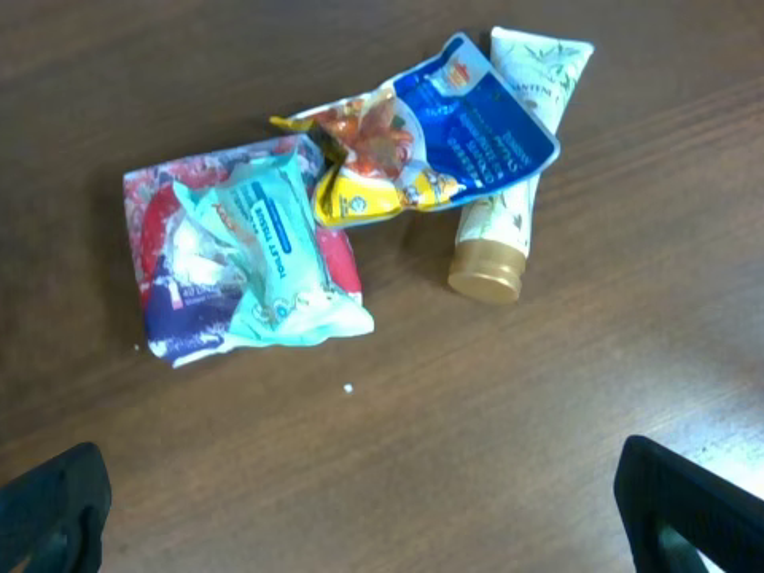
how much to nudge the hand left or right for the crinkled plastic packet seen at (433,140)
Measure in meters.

right: 0.05

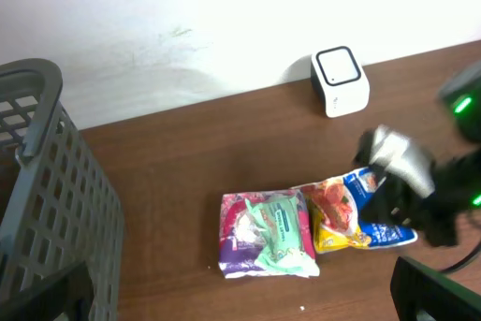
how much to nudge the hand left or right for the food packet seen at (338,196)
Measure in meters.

right: 0.15

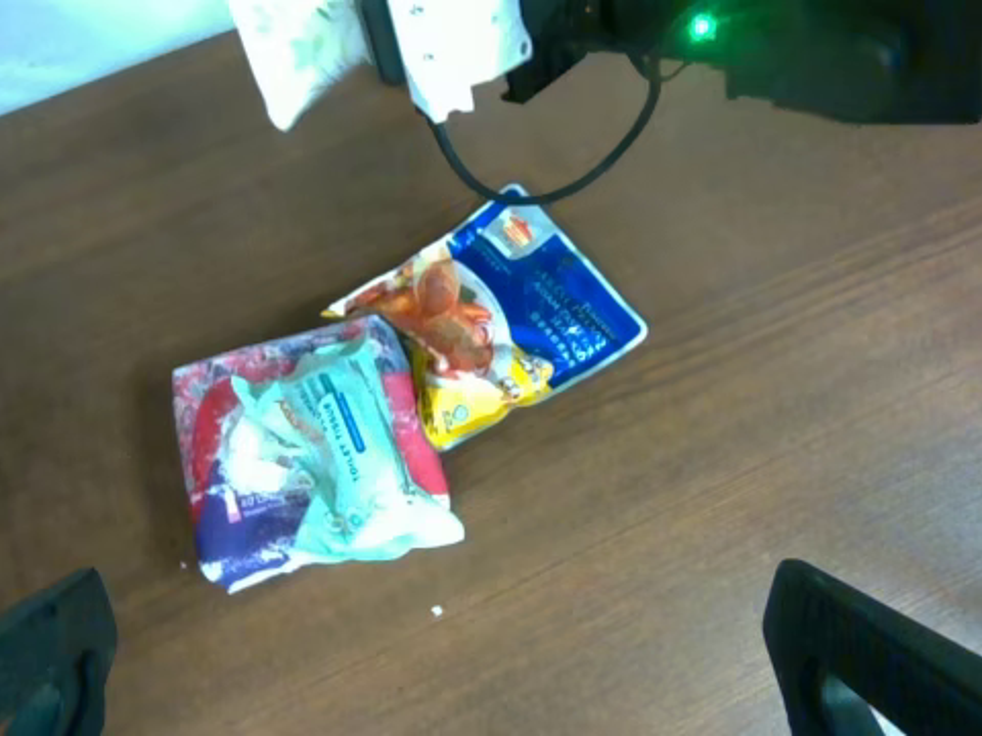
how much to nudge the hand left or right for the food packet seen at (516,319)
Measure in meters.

right: 0.05

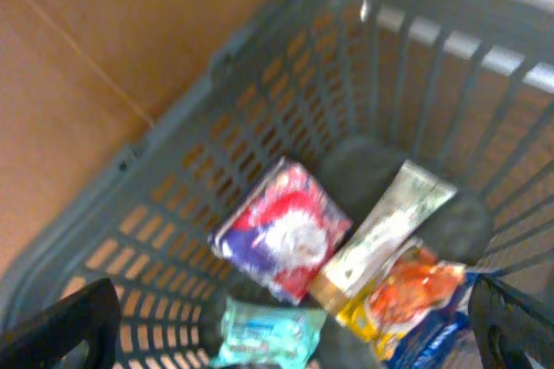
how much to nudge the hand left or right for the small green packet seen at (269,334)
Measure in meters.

left: 0.03

